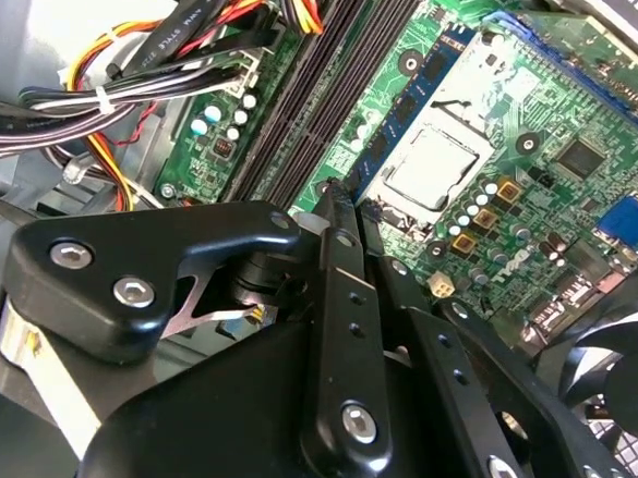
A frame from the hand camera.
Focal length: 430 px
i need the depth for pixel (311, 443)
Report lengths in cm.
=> 6.0 cm
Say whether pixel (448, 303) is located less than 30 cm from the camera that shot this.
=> Yes
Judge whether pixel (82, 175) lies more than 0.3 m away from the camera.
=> No
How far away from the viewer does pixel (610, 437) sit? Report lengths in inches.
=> 7.3 in
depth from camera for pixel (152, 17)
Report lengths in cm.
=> 20.3 cm
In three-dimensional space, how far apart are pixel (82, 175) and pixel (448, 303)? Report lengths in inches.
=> 6.6 in
